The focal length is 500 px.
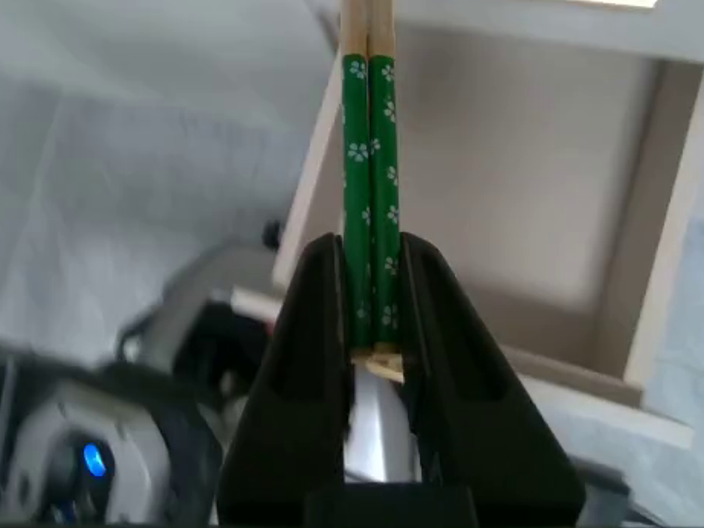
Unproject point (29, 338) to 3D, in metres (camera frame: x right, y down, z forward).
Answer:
(-0.852, 0.196, 1.279)

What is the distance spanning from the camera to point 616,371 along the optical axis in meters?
0.463

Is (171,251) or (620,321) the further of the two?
(171,251)

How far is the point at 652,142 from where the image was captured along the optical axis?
52.4 cm

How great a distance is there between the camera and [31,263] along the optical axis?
1.245 metres

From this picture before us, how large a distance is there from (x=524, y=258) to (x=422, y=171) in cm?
16.2

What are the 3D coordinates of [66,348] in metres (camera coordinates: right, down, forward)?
(-0.734, 0.218, 1.249)

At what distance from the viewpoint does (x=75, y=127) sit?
1.144 m

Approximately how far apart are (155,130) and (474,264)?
0.817 metres

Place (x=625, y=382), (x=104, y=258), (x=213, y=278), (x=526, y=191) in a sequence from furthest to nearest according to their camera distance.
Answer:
(x=104, y=258)
(x=213, y=278)
(x=526, y=191)
(x=625, y=382)

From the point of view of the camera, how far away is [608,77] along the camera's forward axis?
0.557 meters

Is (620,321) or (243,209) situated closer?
(620,321)

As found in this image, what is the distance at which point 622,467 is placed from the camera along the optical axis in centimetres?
92.6

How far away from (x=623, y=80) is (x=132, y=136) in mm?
975

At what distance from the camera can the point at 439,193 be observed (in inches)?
24.49

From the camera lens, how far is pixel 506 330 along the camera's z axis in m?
0.586

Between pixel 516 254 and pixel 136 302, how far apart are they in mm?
918

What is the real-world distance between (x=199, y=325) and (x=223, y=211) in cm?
33.5

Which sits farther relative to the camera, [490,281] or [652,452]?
[652,452]

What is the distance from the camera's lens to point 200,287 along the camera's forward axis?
0.836 meters

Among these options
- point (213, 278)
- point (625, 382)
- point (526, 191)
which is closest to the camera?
point (625, 382)

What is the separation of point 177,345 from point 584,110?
0.662 meters

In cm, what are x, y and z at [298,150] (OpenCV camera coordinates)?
(-10.9, -23.0, 100.5)
